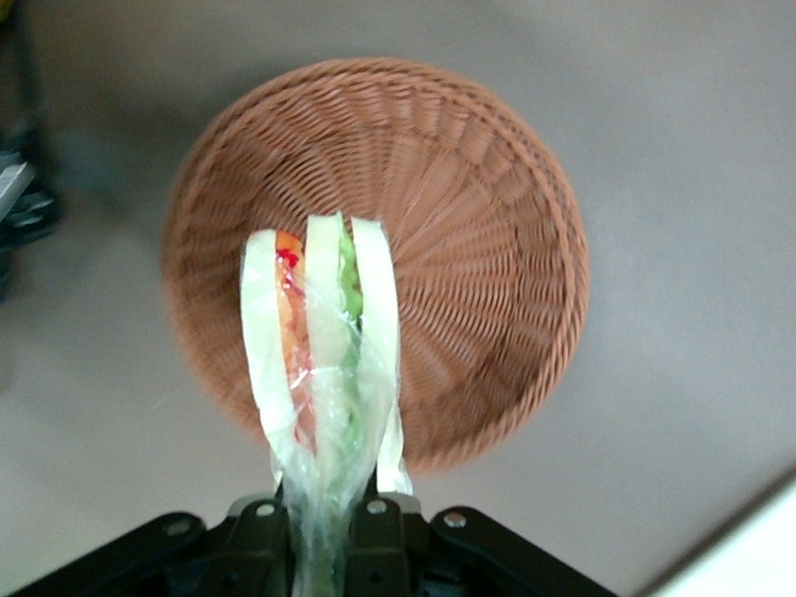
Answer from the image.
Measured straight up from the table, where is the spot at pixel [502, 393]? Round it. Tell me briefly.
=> Its height is 4 cm.
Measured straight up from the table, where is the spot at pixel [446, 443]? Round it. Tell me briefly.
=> It's 5 cm up.
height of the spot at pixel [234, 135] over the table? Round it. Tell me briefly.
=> Its height is 5 cm.
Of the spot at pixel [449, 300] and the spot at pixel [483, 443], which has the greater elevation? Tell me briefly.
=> It's the spot at pixel [483, 443].
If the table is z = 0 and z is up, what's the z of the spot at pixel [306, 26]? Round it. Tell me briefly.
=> It's 0 cm up.
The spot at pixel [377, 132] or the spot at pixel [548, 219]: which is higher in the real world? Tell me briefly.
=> The spot at pixel [548, 219] is higher.
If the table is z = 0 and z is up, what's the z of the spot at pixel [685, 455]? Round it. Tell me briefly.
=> It's 0 cm up.
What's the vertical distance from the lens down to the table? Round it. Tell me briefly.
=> It's 37 cm up.
